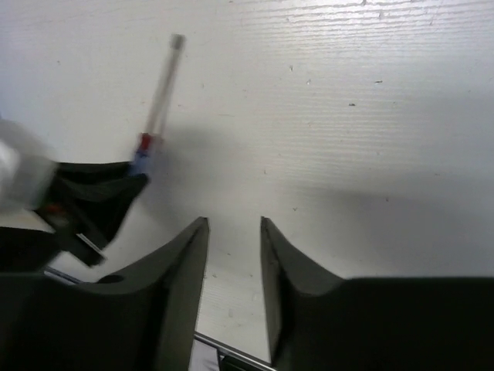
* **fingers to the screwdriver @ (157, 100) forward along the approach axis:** 170 millimetres
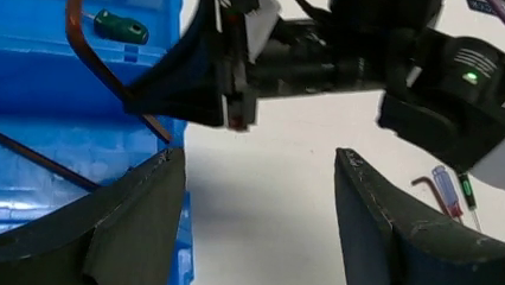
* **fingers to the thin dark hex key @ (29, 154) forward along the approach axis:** 162 millimetres
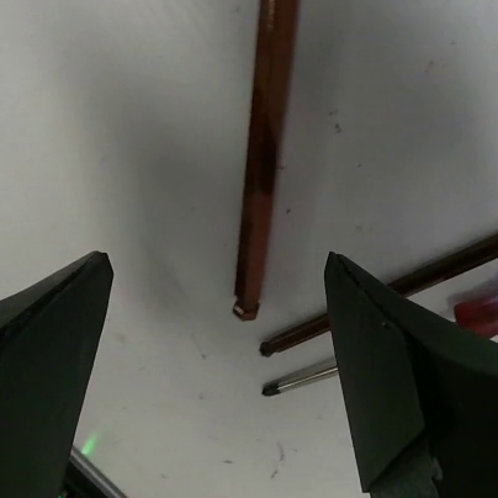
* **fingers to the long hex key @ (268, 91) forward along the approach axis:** 34 millimetres
